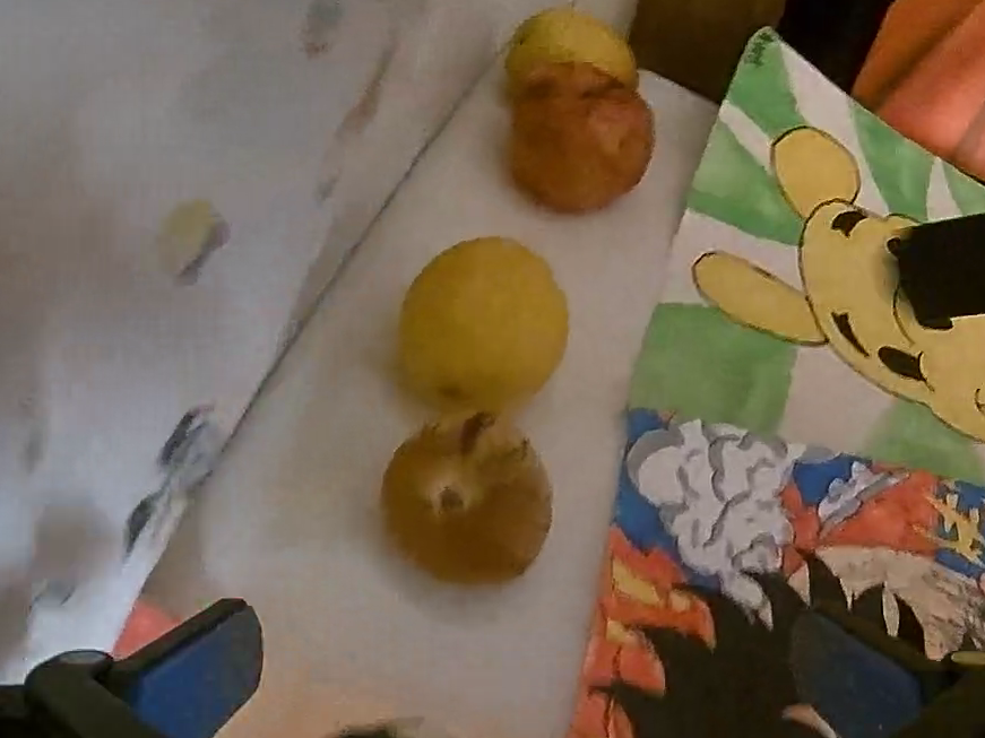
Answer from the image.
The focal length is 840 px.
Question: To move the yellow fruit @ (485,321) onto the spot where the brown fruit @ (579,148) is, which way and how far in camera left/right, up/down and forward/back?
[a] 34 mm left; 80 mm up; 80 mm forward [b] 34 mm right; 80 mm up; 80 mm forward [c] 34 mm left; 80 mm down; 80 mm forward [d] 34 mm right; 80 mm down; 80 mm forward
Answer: [b]

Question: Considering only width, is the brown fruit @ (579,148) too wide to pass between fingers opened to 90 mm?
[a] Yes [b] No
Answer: [b]

